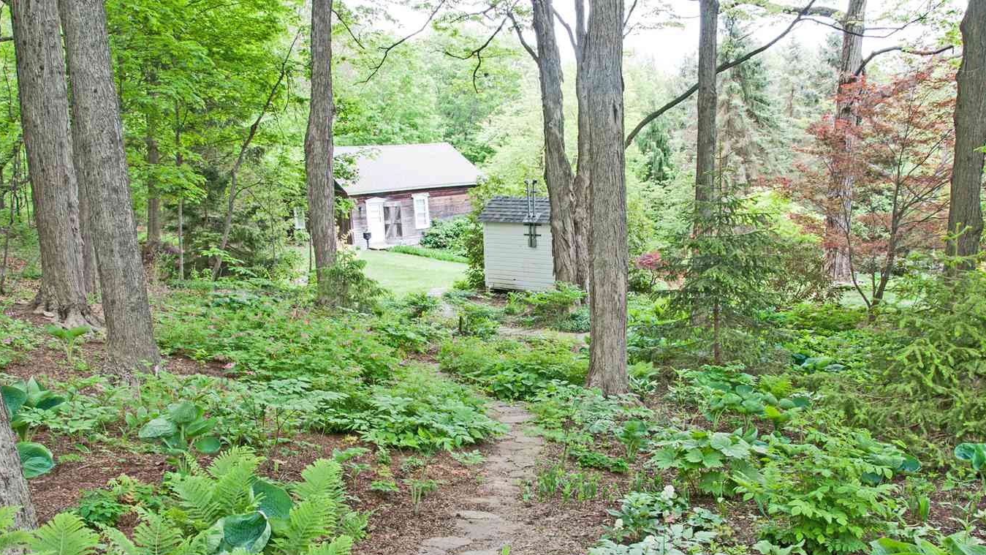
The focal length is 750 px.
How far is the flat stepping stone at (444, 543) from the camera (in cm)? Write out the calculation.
Edge pixels: (422, 543), (471, 543)
Actual size: about 27.9 cm
Size in pixels = 471 - 422 = 49 px
Distance from the camera = focal length * actual size / size in pixels = 750 * 27.9 / 49 = 427.0 cm
